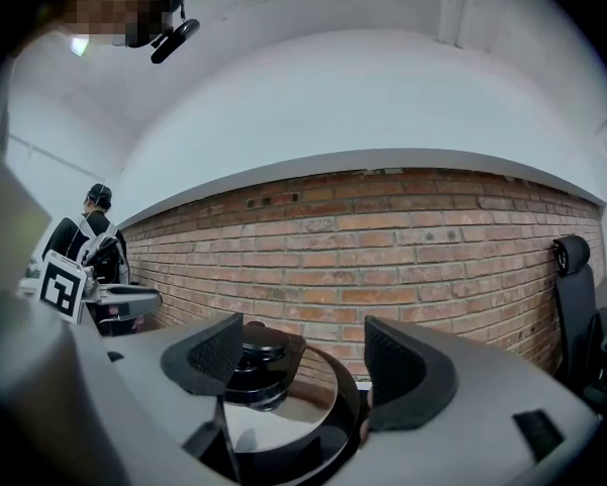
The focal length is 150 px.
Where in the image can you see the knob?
(258, 365)

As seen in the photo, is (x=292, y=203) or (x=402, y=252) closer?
(x=402, y=252)

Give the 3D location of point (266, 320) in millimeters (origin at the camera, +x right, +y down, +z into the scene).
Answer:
(-130, 271, 489)

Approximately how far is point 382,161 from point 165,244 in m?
1.181

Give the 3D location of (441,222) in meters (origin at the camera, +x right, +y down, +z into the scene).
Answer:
(0.448, -0.066, 0.394)

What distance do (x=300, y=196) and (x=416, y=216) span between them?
15.90 inches

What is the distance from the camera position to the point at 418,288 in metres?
0.384

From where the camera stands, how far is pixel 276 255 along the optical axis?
0.528 m

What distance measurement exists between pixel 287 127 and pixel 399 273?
59.8 centimetres

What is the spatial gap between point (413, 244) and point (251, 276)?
55.6 cm

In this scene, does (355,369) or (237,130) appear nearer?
(355,369)

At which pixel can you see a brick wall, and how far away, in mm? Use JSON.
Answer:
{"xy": [404, 264], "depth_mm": 409}

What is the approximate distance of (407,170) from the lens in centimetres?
45.4

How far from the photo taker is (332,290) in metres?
0.452

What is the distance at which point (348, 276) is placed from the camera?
448 mm

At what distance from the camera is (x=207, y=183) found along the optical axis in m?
0.521

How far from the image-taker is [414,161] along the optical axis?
385mm

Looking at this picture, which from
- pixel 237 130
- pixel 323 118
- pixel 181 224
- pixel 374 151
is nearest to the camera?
pixel 374 151

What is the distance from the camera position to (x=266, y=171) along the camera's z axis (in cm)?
47.9
